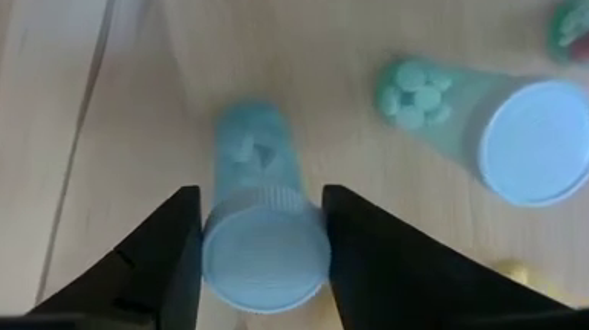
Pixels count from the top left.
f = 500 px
Toward the pale blue-green medicine bottle at x=263, y=240, the green bottle at x=505, y=122 must move in the image in this vertical direction: down.
To reach the pale blue-green medicine bottle at x=263, y=240, the green bottle at x=505, y=122 would have to move horizontally in the image, toward the left.
